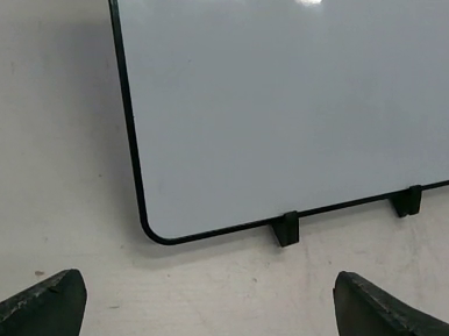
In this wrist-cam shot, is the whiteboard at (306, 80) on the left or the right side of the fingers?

Going by the photo, right.

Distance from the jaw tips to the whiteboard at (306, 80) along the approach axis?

25.8 centimetres more.

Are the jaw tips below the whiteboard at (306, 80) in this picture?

Yes.

